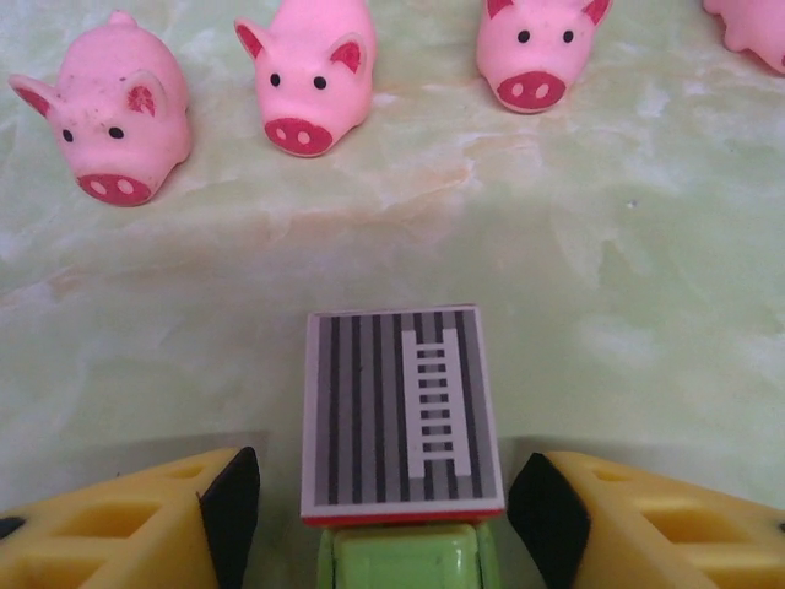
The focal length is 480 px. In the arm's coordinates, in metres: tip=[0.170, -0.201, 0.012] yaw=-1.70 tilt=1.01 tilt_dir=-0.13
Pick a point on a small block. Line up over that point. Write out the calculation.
Small block: pixel (404, 411)
Going straight down, the gripper lands at: (398, 444)
Error right in the image ~ 0.001 m
Error up in the image ~ -0.002 m
Image right, in the arm's axes = (cos(yaw), sin(yaw)) = (cos(-1.70), sin(-1.70)) = (-0.129, -0.992)
Image up, in the arm's axes = (-sin(yaw), cos(yaw)) = (0.992, -0.129)
Move = error right * image right + error up * image up = 0.001 * (-0.129, -0.992) + (-0.002) * (0.992, -0.129) = (-0.002, -0.001) m
Target = tip + move = (0.170, -0.201) + (-0.002, -0.001) = (0.168, -0.202) m
Length of the move = sqrt((-0.002)**2 + (-0.001)**2) = 0.002 m
Lined up already (within 0.02 m)? 0.002 < 0.02, so yes
